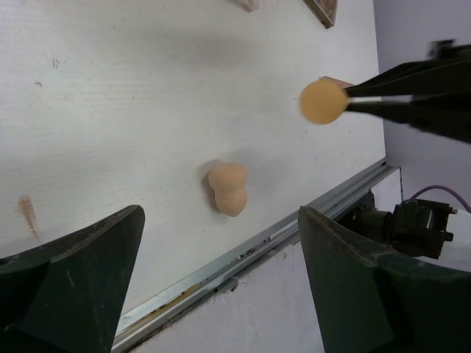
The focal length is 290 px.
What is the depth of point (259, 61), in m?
0.35
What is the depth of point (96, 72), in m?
0.22
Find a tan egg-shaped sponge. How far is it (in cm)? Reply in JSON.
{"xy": [324, 101], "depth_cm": 24.3}
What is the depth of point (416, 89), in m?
0.22
